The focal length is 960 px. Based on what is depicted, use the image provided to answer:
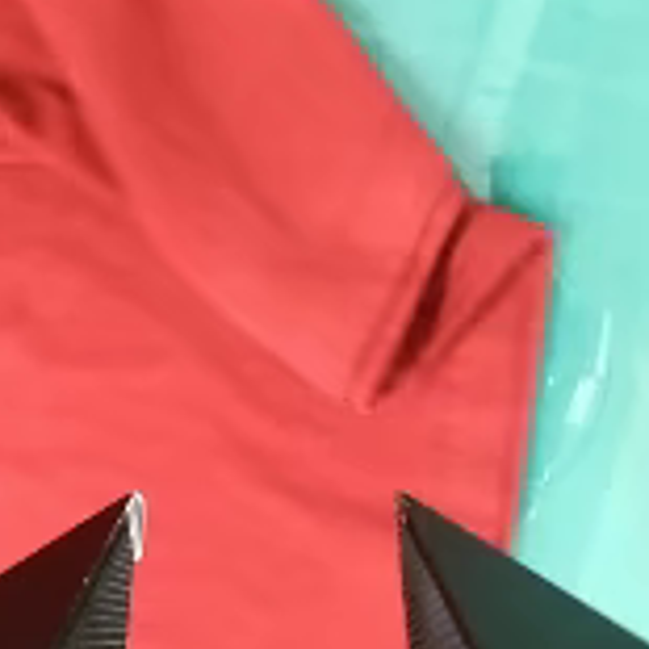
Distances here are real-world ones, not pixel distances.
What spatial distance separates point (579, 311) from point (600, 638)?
234 millimetres

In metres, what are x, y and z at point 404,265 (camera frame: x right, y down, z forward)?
(0.026, -0.020, 0.328)

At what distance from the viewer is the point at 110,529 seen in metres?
0.147

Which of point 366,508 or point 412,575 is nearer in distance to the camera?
point 412,575

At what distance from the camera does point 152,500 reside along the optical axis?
1.229 feet

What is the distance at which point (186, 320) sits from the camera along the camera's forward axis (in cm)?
35.7

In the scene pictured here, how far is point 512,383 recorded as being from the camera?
13.55 inches

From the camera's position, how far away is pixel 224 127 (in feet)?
1.079

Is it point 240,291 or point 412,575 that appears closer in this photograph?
point 412,575

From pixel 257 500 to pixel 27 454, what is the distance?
95 millimetres

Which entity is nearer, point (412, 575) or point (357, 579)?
point (412, 575)

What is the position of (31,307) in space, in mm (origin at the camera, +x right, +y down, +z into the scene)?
(-112, -7, 360)

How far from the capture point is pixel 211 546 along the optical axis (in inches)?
14.79

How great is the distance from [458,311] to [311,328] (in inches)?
1.99

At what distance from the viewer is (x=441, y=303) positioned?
0.337m

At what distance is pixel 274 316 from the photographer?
33.8 cm

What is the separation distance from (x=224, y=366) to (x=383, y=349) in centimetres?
6.4

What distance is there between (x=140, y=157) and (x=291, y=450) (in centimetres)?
12.3

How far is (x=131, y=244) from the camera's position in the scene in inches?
13.80

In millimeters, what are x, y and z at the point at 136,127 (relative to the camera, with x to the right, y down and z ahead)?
(-64, -67, 326)

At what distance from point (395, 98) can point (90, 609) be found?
230 millimetres
